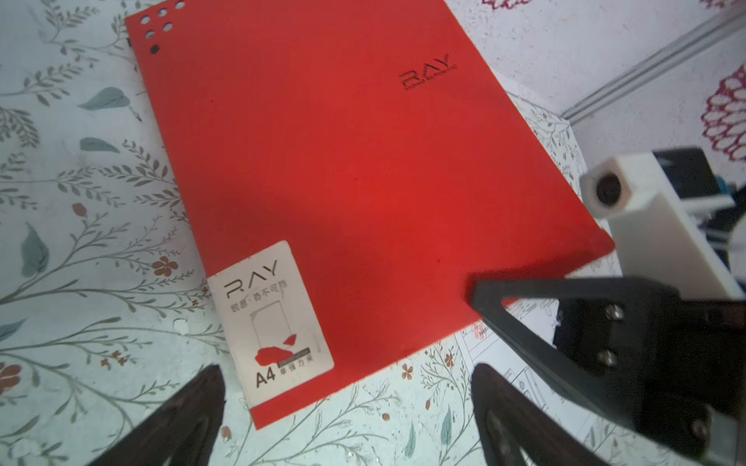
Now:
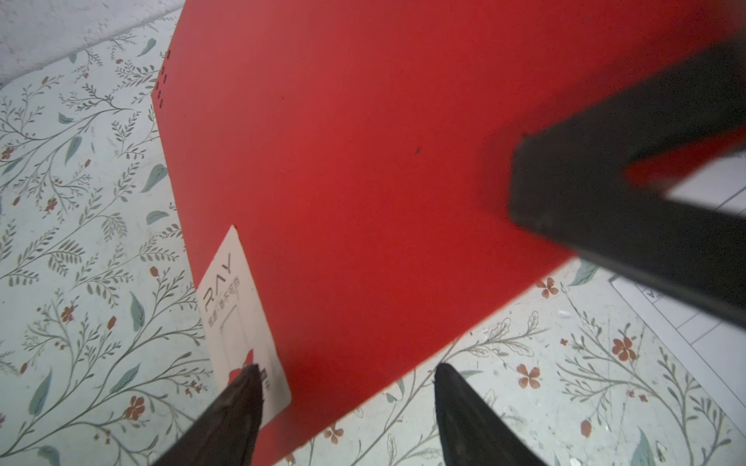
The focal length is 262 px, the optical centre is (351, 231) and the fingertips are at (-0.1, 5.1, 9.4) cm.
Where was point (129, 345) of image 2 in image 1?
[10, 292]
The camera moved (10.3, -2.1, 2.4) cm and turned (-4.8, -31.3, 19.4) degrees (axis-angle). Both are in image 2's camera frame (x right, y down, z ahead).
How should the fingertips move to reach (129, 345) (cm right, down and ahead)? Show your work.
In image 1: (10, 292)
Lens distortion: small
Corrected for the turn = (10, 292) rotated by (4.8, 31.3, -19.4) degrees = (271, 305)
Disparity in x = 271 - 129 = 142 px
Pixels from centre = 271 - 351 = -80 px
Depth = (focal length * move right - pixels from centre * move ahead) / disparity = (262 * 10.3 - (-80) * 2.4) / 142 = (2698.6 - (-192)) / 142 = 2890.6 / 142 = 20.4 cm
Right of the camera ~ -17.3 cm
Down from the camera ~ 8.4 cm
Offset = (right, down, depth) - fingertips = (-17.3, 8.4, 20.4) - (-0.1, 5.1, 9.4) = (-17.2, 3.3, 11.0) cm
Would the fingertips close on that exact spot? no
